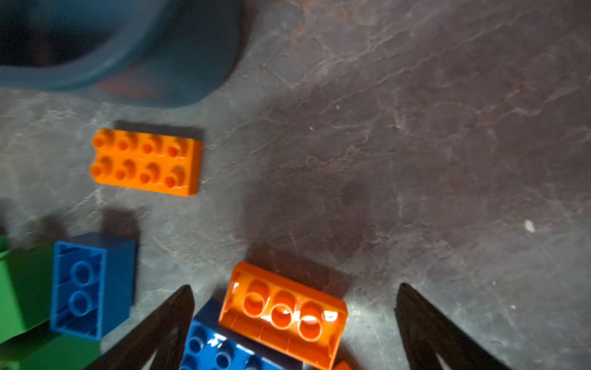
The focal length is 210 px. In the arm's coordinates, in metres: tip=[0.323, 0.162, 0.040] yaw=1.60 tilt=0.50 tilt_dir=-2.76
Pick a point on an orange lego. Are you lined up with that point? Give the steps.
Orange lego: at (288, 316)
Going straight down, the gripper lands at: (298, 271)
Gap right in the picture: about -0.005 m
Gap up in the picture: about -0.020 m
Picture right, in the arm's axes = (cos(yaw), sin(yaw)) = (cos(1.60), sin(1.60)) = (-0.029, 1.000)
Picture up, in the arm's axes = (-sin(yaw), cos(yaw)) = (-1.000, -0.029)
Move = gap right * picture right + gap up * picture up = -0.005 * (-0.029, 1.000) + (-0.020) * (-1.000, -0.029) = (0.020, -0.004) m
Target = tip + move = (0.323, 0.162) + (0.020, -0.004) = (0.343, 0.158) m
Distance to move = sqrt(0.020^2 + (-0.004)^2) = 0.02040 m
Lined up (within 0.02 m)? 0.02040 >= 0.02, so no
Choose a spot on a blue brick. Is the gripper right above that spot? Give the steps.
Blue brick: at (95, 257)
Going straight down, the gripper lands at: (298, 271)
Gap right in the picture: about -0.116 m
Gap up in the picture: about 0.008 m
Picture right, in the arm's axes = (cos(yaw), sin(yaw)) = (cos(1.60), sin(1.60)) = (-0.029, 1.000)
Picture up, in the arm's axes = (-sin(yaw), cos(yaw)) = (-1.000, -0.029)
Move = gap right * picture right + gap up * picture up = -0.116 * (-0.029, 1.000) + 0.008 * (-1.000, -0.029) = (-0.005, -0.116) m
Target = tip + move = (0.323, 0.162) + (-0.005, -0.116) = (0.318, 0.046) m
Distance to move = sqrt((-0.005)^2 + (-0.116)^2) = 0.116 m
Lined up (within 0.02 m)? 0.116 >= 0.02, so no
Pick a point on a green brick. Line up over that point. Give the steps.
Green brick: at (56, 352)
Going straight down, the gripper lands at: (298, 271)
Gap right in the picture: about -0.136 m
Gap up in the picture: about -0.043 m
Picture right, in the arm's axes = (cos(yaw), sin(yaw)) = (cos(1.60), sin(1.60)) = (-0.029, 1.000)
Picture up, in the arm's axes = (-sin(yaw), cos(yaw)) = (-1.000, -0.029)
Move = gap right * picture right + gap up * picture up = -0.136 * (-0.029, 1.000) + (-0.043) * (-1.000, -0.029) = (0.047, -0.135) m
Target = tip + move = (0.323, 0.162) + (0.047, -0.135) = (0.370, 0.027) m
Distance to move = sqrt(0.047^2 + (-0.135)^2) = 0.143 m
Lined up already (within 0.02 m)? 0.143 >= 0.02, so no
